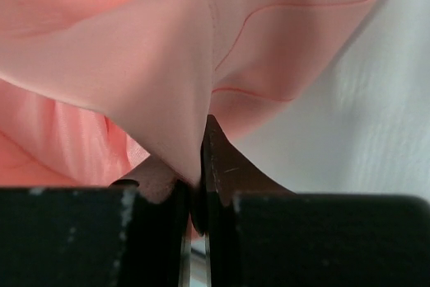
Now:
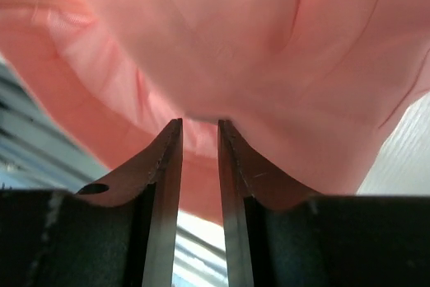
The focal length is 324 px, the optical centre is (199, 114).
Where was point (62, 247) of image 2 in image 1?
on the gripper
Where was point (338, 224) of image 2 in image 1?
on the gripper
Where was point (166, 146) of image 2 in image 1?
on the gripper
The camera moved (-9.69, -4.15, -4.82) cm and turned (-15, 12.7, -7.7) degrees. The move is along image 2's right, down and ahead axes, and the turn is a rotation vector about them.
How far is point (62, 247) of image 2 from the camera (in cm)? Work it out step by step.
In image 1: it moves with the camera, so can't triangulate
Depth: about 3.6 cm
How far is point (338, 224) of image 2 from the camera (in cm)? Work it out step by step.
In image 1: it moves with the camera, so can't triangulate
Depth: about 3.5 cm
